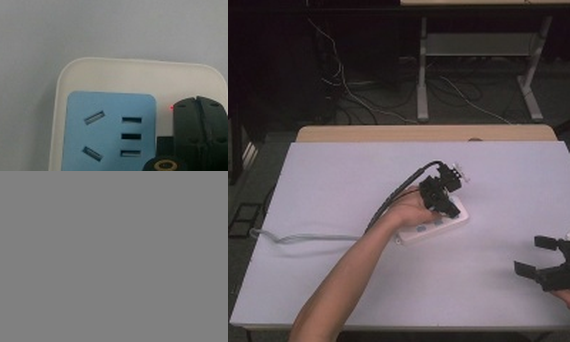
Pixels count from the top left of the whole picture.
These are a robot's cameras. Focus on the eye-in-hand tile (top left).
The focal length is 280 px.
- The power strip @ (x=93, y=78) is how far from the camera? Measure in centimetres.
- Roughly 11.8 centimetres
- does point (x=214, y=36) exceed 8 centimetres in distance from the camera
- Yes
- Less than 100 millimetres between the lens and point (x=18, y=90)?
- No
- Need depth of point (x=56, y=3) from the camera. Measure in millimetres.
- Roughly 162 millimetres
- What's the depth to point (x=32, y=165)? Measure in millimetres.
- Roughly 140 millimetres
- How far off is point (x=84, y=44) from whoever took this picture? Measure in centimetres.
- Roughly 15.5 centimetres
